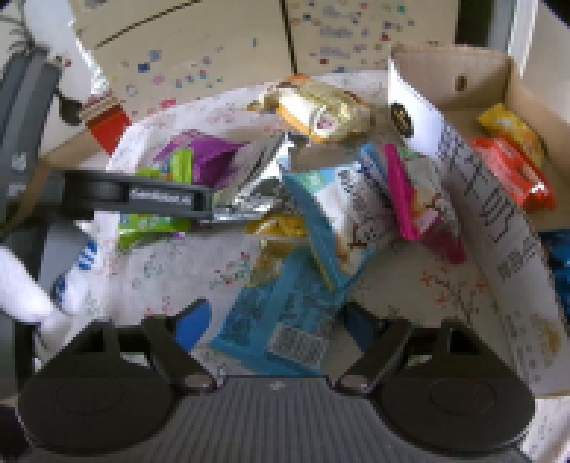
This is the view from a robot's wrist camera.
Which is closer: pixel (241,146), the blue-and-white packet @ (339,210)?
blue-and-white packet @ (339,210)
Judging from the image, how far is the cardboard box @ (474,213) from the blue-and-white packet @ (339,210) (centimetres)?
10.1
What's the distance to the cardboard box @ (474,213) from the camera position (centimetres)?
14.4
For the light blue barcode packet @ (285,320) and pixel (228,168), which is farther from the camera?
pixel (228,168)
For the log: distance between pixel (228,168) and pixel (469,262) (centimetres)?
20.0
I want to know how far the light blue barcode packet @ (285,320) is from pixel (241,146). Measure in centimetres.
15.6
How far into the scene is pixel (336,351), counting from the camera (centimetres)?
14.7
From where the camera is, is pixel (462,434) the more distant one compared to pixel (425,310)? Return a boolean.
False
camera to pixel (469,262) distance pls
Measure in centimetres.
15.4
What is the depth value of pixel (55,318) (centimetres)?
19.8
